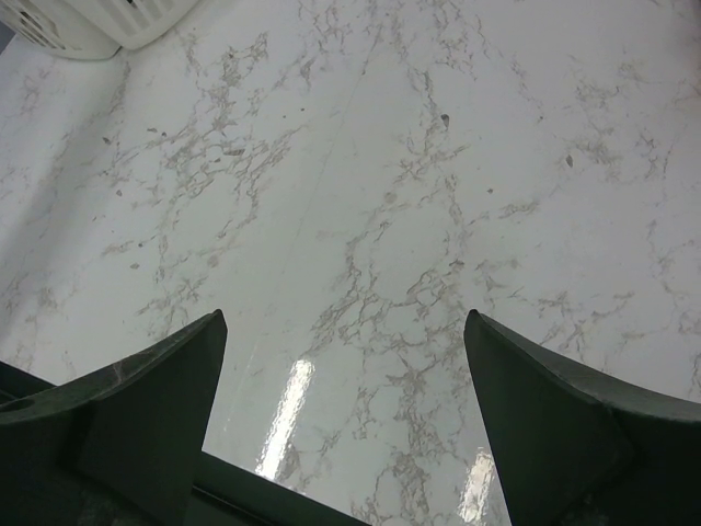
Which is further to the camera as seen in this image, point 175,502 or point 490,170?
point 490,170

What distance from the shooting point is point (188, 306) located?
0.431 meters

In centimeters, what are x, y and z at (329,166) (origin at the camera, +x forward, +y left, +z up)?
(46.0, 2.1, 10.5)

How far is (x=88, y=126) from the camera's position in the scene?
55.7cm

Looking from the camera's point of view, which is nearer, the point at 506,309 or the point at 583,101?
the point at 506,309

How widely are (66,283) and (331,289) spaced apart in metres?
0.306

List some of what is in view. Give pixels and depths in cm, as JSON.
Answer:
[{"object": "basket", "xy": [99, 16], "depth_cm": 52.6}]

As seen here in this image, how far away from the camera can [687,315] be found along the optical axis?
0.340 metres

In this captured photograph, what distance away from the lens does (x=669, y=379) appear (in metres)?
0.326

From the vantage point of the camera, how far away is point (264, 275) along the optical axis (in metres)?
0.427

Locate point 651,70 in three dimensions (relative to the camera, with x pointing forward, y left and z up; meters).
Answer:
(0.425, -0.304, 0.194)

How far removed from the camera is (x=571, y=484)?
0.079m

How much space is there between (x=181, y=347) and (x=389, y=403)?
27.8 centimetres

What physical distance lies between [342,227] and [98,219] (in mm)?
295

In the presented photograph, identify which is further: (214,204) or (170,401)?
(214,204)

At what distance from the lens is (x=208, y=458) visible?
14.72 inches

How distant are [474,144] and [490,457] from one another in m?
0.292

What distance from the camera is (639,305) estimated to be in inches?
13.75
